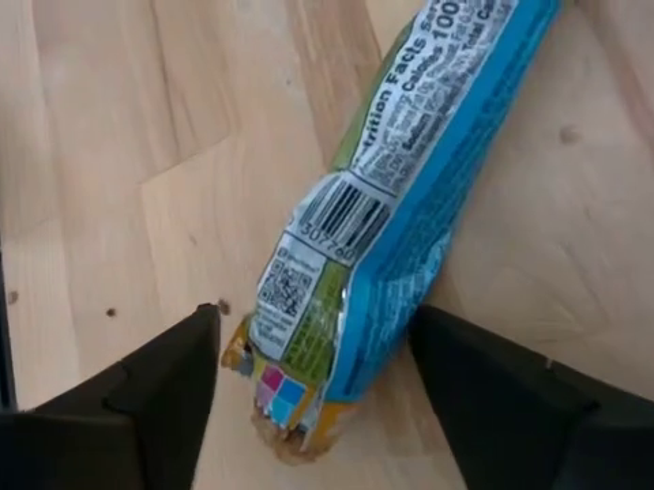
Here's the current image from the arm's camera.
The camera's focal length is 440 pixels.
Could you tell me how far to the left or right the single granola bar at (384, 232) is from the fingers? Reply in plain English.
Probably 1.0 centimeters right.

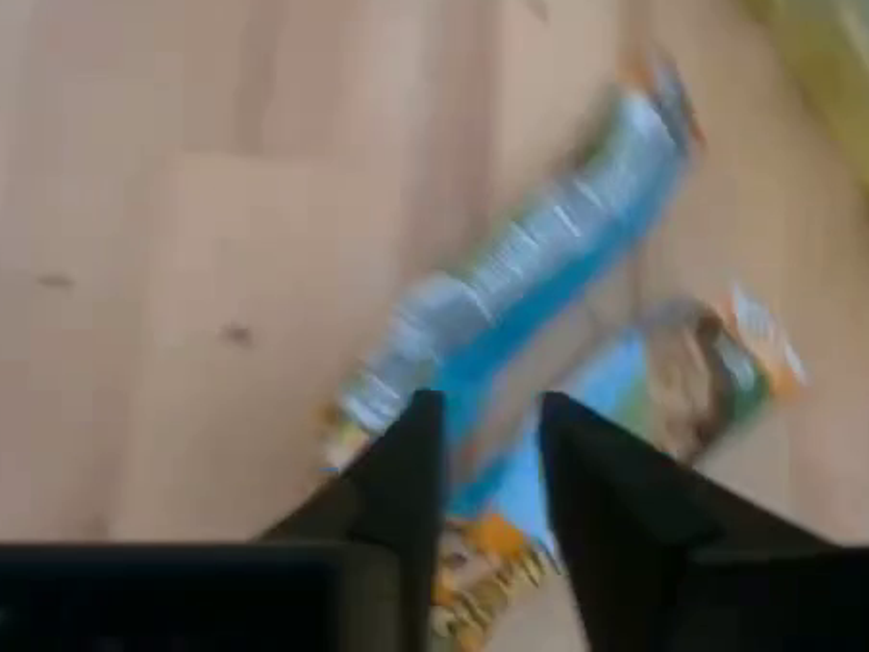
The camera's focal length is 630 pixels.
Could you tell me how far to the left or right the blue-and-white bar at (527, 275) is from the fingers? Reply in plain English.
Probably 1.5 centimeters right.

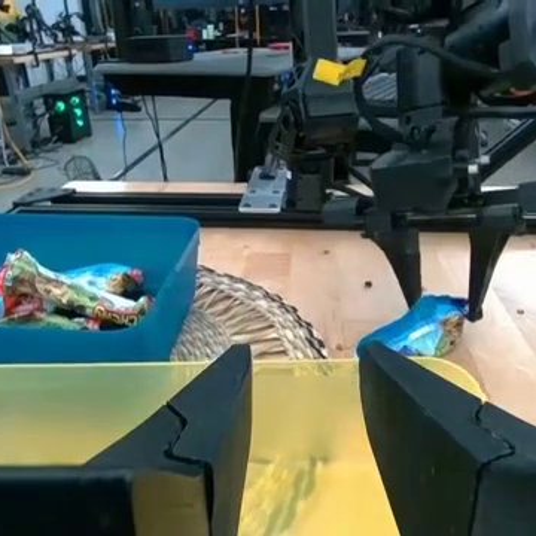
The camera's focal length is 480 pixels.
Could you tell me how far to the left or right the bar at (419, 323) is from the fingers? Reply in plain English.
Probably 10.2 centimeters right.

